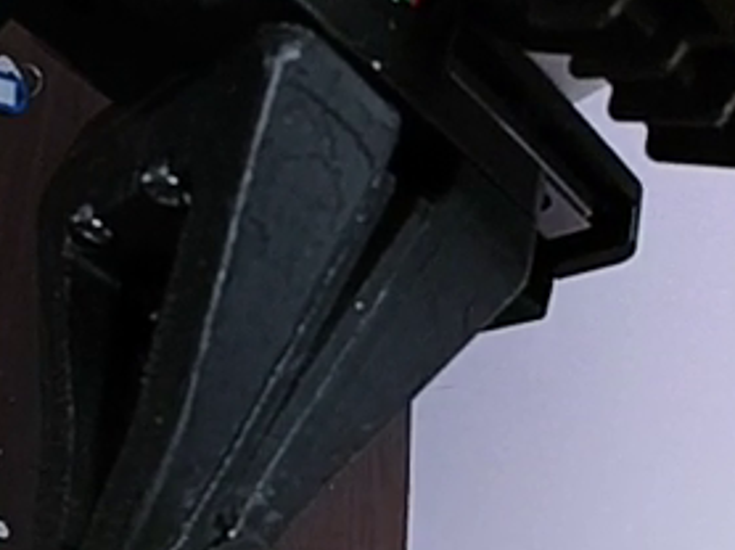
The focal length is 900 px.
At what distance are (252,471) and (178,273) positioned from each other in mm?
24

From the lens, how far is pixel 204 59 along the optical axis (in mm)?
109

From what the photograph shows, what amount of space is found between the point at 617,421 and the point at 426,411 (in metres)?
0.180

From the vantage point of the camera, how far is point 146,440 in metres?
0.095

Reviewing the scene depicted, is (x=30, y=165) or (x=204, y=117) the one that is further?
(x=30, y=165)

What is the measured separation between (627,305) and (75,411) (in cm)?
71.4

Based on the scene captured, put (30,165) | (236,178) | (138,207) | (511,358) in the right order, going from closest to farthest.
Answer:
(236,178), (138,207), (30,165), (511,358)

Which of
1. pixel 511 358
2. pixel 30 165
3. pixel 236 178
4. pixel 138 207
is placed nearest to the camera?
pixel 236 178

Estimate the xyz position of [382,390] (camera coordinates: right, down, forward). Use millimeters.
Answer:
(2, 14, 106)

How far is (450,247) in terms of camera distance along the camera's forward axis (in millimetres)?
111

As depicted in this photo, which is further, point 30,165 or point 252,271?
point 30,165

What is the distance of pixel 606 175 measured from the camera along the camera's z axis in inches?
5.45

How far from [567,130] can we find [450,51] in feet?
0.084

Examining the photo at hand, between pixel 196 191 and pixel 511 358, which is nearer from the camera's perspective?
pixel 196 191

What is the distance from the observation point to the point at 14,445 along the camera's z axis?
0.426 meters

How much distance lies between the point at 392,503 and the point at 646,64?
0.715m

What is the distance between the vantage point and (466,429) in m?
0.801

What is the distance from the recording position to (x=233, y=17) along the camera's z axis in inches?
4.00

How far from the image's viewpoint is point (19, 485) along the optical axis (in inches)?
16.68

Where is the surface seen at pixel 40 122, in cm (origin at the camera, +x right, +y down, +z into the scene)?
(-18.5, -8.7, 48.3)

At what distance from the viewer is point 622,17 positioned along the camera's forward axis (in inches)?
3.19

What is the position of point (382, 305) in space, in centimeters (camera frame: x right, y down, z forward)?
(0.2, 0.4, 10.5)

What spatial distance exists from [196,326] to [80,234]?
0.133 ft
